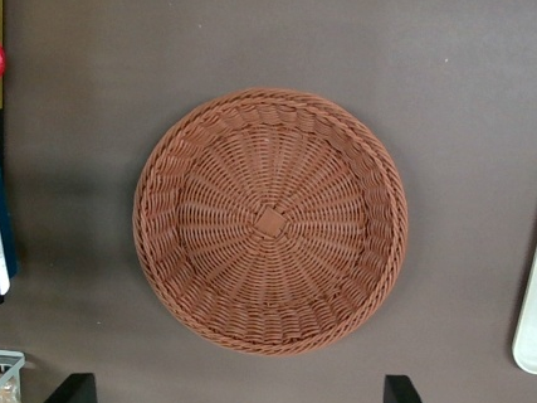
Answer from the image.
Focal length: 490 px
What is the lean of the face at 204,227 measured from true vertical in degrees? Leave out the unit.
89
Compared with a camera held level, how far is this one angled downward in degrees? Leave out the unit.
78
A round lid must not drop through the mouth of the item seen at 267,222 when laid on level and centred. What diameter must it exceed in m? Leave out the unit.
0.27
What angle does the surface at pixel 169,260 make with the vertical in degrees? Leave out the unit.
34
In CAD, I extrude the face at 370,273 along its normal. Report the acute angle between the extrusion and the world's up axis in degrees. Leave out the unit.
59
